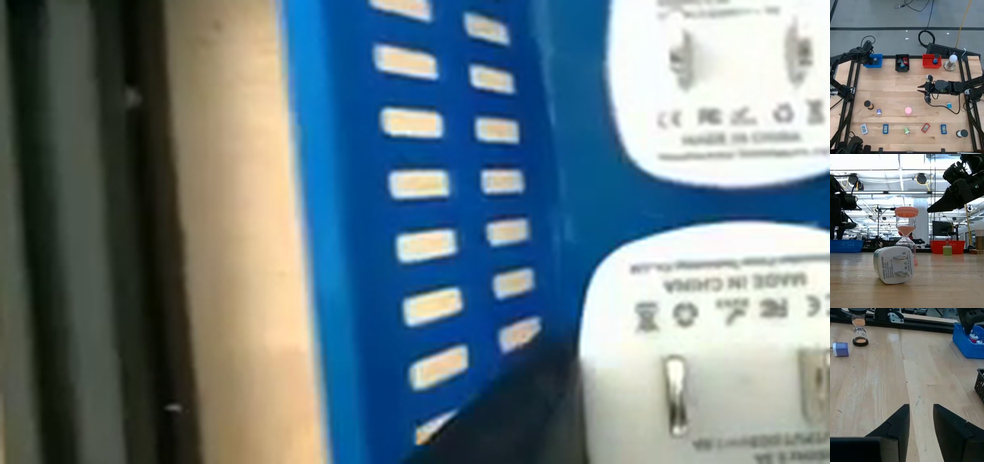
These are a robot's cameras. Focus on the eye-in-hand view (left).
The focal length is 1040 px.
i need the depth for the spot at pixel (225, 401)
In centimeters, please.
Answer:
I'd say 17.0 centimeters.
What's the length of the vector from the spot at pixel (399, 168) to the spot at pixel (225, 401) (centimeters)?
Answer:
Roughly 6.8 centimeters in a straight line.
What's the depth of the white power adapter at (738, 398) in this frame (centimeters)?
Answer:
I'd estimate 9.1 centimeters.
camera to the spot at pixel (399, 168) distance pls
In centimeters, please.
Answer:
Depth: 11.7 centimeters.
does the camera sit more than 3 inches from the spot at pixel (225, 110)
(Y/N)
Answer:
Y.
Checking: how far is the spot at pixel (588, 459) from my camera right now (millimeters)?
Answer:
It's 95 millimeters away.
